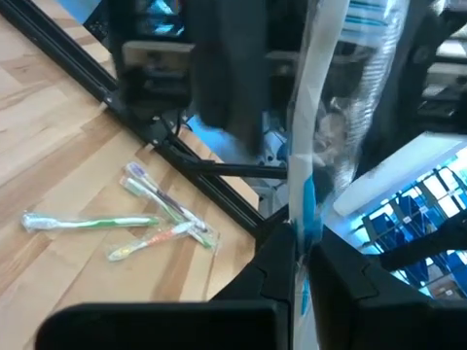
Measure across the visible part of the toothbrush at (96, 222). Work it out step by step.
Actual size ~ 18.4 cm
Edge pixels: (21, 222), (159, 222)
Size in the image = 159 - 21 = 138 px
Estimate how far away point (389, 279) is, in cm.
6.6
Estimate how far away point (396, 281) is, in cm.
6.5
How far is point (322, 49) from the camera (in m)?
0.084
